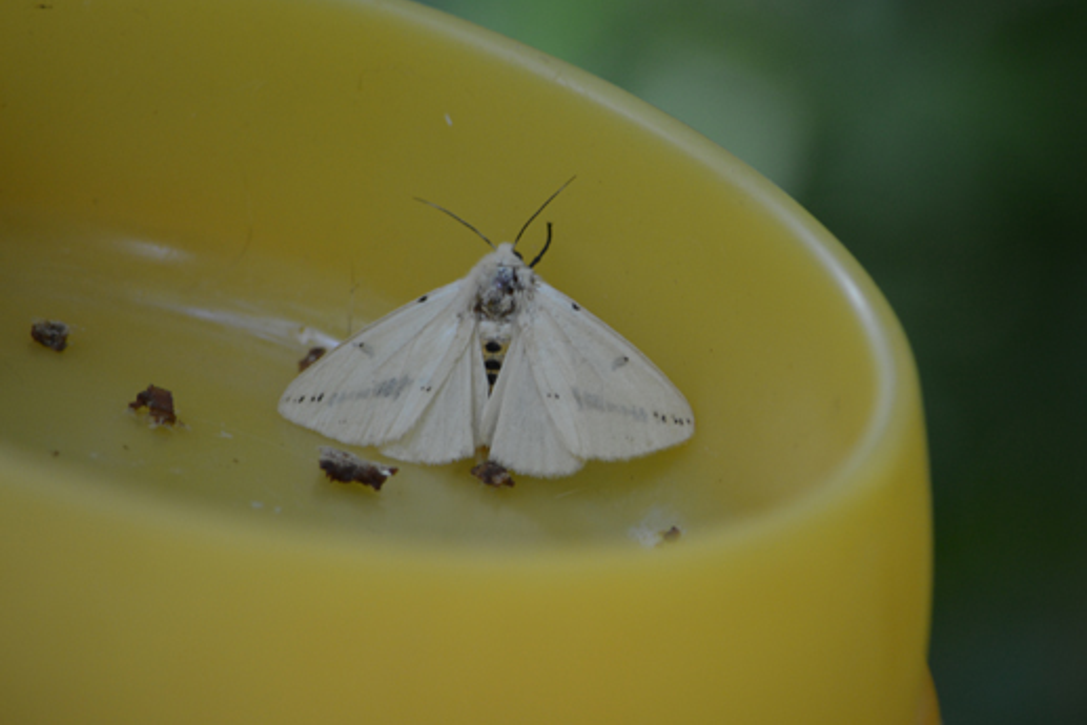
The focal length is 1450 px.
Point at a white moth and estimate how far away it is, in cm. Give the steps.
Position in the image: (495, 377)
Edges: (297, 377), (684, 398)
Size in the image = sqrt((684 - 297)^2 + (398 - 377)^2) = 388 px
Physical size: about 3.7 cm
Distance = focal length * physical size / size in the image = 1450 * 3.7 / 388 = 13.8 cm
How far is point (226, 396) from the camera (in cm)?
14.6
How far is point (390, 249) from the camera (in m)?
0.158
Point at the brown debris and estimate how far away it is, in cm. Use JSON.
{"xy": [354, 469], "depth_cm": 13.8}
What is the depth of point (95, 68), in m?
0.150
